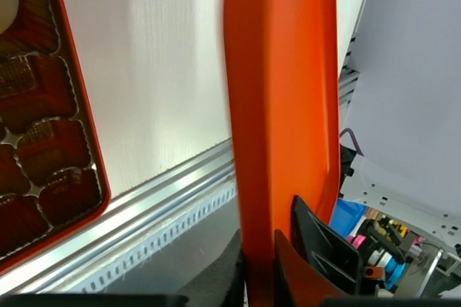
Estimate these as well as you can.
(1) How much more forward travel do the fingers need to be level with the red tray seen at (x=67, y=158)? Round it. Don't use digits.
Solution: four inches
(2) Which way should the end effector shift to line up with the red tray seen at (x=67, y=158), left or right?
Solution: left
